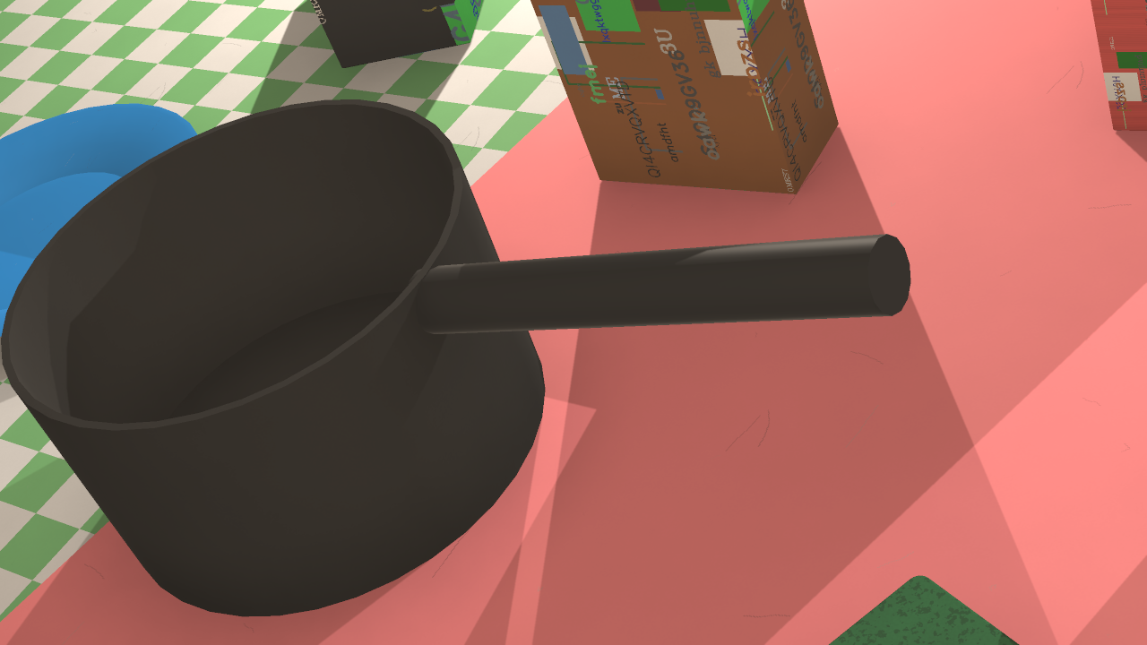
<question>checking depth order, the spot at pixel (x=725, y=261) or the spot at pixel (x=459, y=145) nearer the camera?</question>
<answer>the spot at pixel (x=725, y=261)</answer>
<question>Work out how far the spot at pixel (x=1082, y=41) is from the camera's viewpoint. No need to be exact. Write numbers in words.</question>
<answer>seventy-seven centimetres</answer>
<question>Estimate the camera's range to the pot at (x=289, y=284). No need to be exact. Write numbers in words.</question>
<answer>seventy-eight centimetres</answer>
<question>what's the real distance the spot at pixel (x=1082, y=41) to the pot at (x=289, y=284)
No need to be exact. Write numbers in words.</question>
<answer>thirty-three centimetres</answer>
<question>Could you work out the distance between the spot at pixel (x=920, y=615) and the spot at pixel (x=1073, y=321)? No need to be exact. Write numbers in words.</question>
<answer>sixteen centimetres</answer>
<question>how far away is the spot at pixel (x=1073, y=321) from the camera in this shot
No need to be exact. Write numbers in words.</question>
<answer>sixty-six centimetres</answer>
